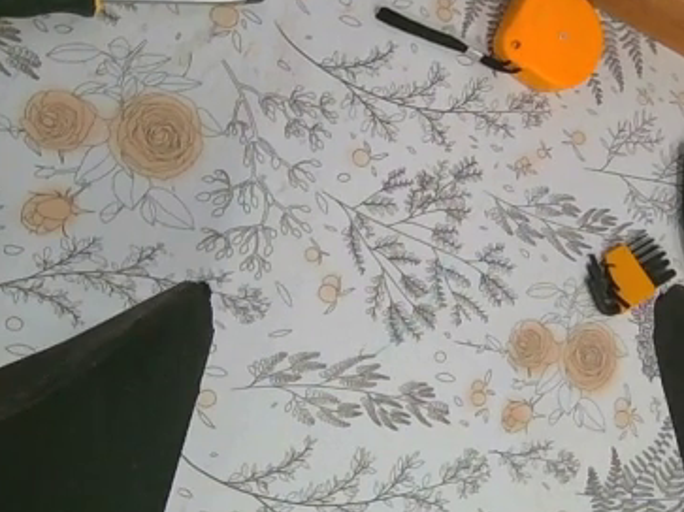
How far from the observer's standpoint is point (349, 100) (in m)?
0.37

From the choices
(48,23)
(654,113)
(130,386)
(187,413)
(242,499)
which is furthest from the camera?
(654,113)

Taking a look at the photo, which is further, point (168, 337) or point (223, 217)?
point (223, 217)

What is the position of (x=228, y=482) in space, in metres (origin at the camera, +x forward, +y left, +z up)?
(0.349, 0.050, -0.102)

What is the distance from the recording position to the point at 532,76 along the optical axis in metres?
0.39

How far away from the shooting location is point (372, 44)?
37.1 cm

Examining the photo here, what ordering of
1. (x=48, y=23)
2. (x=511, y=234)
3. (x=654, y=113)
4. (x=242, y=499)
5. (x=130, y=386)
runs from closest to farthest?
(x=130, y=386), (x=48, y=23), (x=242, y=499), (x=511, y=234), (x=654, y=113)

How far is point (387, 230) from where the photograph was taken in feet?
1.22

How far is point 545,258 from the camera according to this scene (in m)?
0.40

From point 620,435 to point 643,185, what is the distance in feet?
0.49

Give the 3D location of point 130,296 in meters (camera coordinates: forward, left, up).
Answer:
(0.337, 0.091, -0.017)

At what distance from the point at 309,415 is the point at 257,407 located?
0.03 metres

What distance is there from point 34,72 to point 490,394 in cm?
26.6

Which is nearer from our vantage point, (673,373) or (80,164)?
(673,373)

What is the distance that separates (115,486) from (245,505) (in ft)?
0.82

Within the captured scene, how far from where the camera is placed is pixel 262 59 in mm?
354

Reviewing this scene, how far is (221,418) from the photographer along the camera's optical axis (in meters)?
0.35

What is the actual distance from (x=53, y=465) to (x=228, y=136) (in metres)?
0.27

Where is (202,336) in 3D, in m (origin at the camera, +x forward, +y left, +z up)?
(0.151, 0.027, -0.015)

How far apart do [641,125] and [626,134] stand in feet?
0.04

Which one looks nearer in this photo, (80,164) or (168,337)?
(168,337)

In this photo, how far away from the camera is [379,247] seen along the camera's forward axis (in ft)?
1.22

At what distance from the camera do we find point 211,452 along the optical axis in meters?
0.35
